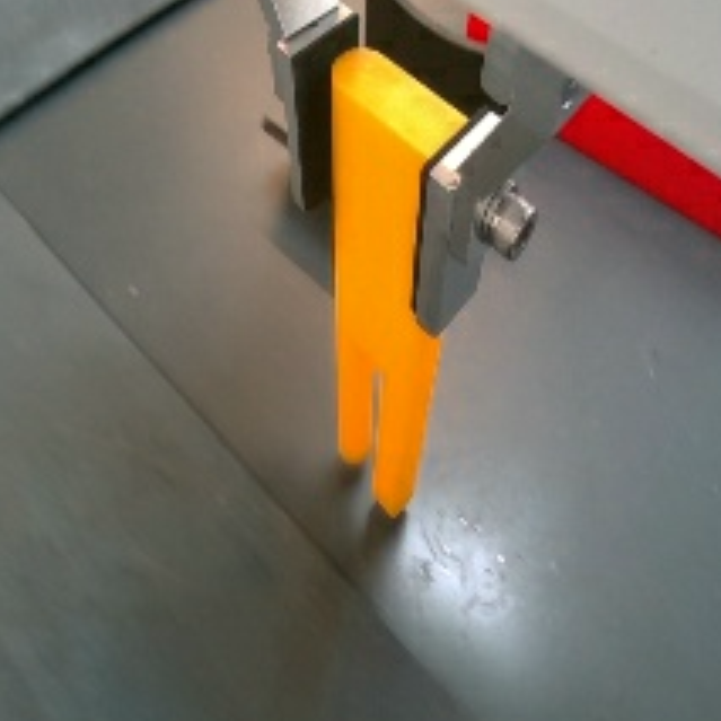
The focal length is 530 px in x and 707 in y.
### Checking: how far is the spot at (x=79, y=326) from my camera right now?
10.3 inches

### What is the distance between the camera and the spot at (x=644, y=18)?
2.5 inches

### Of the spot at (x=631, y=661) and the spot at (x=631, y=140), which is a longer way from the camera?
The spot at (x=631, y=140)

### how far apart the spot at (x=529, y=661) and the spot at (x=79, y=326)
9.5 inches

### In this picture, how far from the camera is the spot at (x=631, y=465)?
10.4 inches

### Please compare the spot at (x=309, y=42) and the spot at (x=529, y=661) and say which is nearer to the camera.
The spot at (x=309, y=42)

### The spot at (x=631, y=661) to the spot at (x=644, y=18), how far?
8.7 inches

